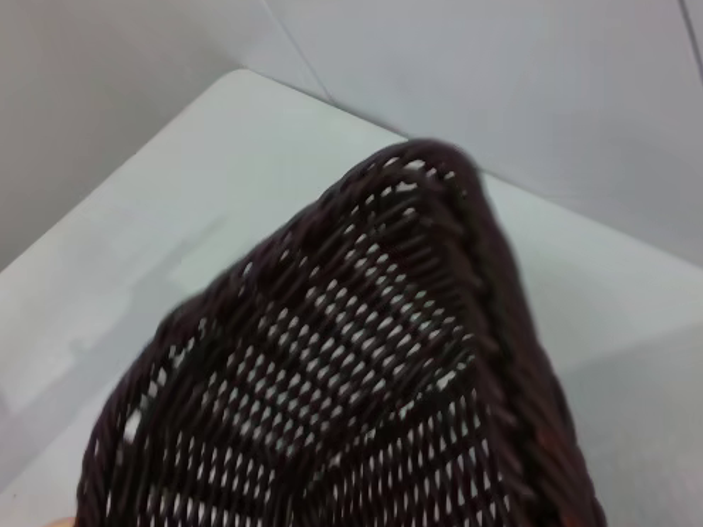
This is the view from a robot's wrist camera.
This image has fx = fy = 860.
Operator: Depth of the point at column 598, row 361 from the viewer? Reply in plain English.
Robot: The depth is 42.6cm.
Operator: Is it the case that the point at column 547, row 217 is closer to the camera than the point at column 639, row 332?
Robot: No
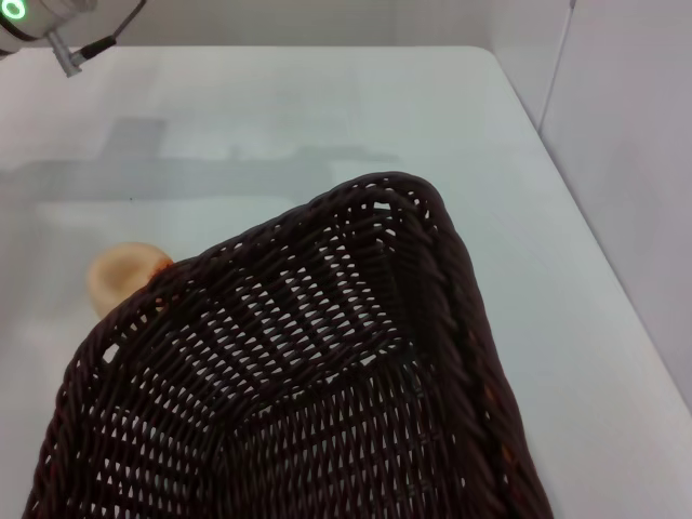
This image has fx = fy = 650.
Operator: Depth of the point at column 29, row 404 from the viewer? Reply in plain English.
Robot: The depth is 38.7cm.
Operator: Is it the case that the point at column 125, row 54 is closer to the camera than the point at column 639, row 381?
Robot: No
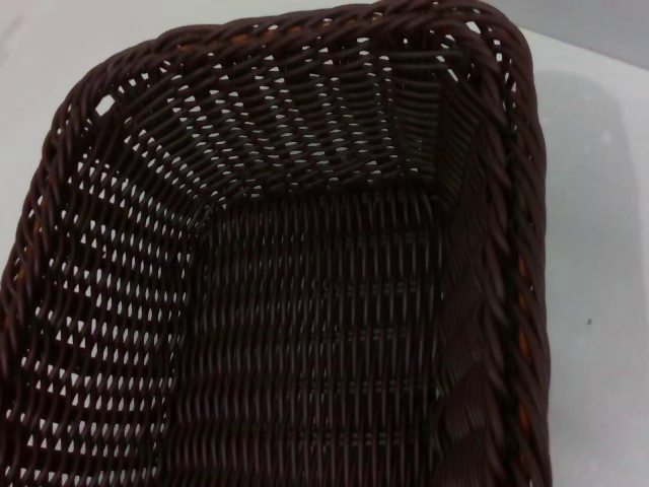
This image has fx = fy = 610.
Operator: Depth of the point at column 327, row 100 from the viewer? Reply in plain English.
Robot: The depth is 26.3cm.
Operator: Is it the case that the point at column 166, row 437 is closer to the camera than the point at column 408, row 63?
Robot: No
